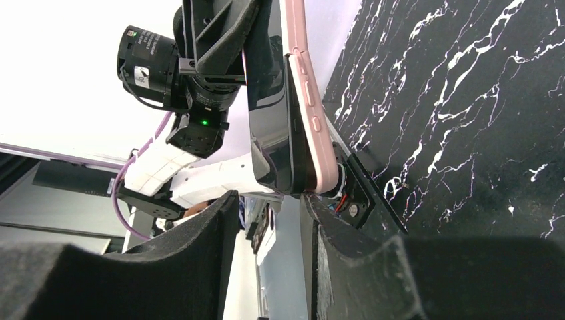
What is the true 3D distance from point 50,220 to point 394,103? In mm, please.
3386 mm
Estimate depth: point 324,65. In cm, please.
Depth: 68.5 cm.
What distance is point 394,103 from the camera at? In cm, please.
The camera is 41.7 cm from point 394,103.
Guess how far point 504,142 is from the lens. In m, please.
I'd estimate 0.250 m.
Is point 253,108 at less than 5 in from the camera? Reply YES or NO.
NO.
